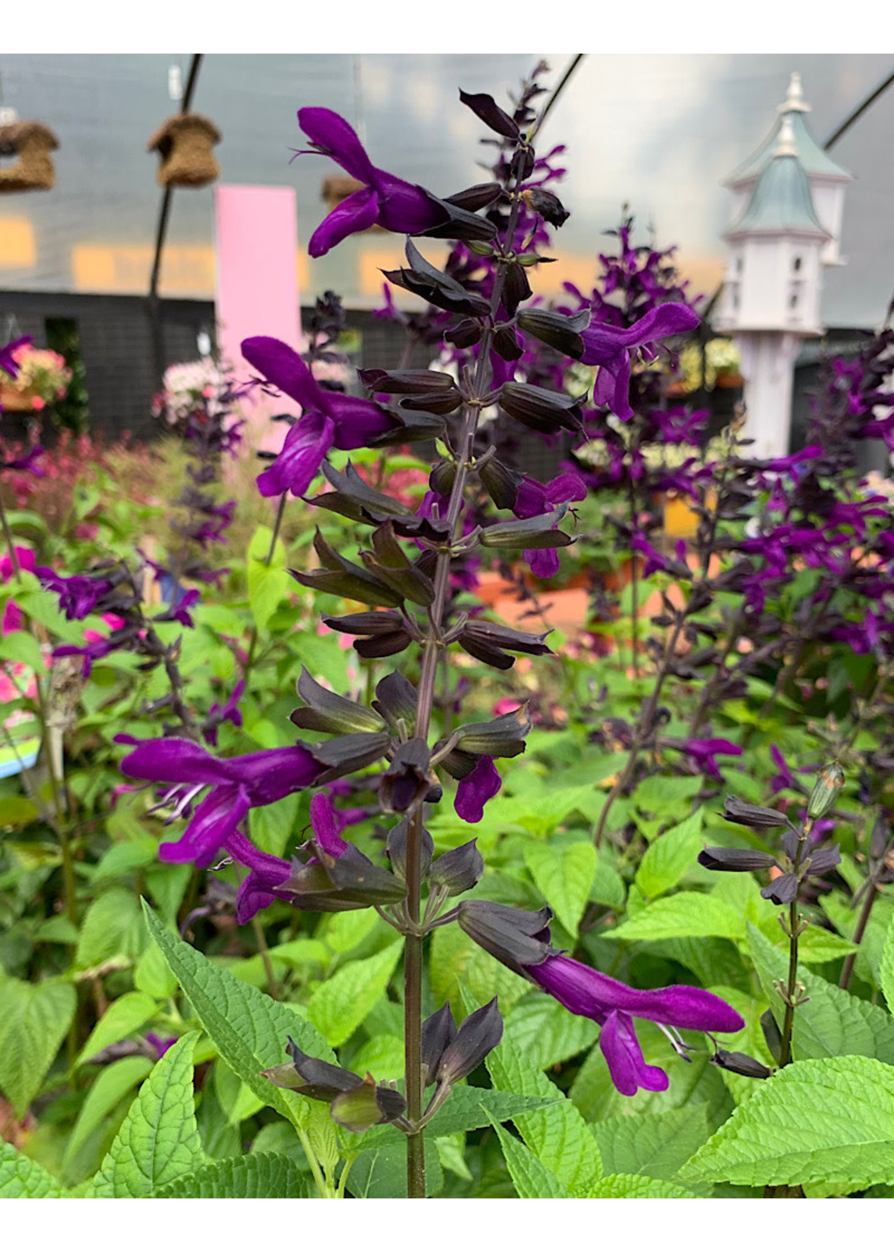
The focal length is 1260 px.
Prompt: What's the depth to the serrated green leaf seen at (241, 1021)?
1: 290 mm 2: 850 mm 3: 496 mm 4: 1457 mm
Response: 1

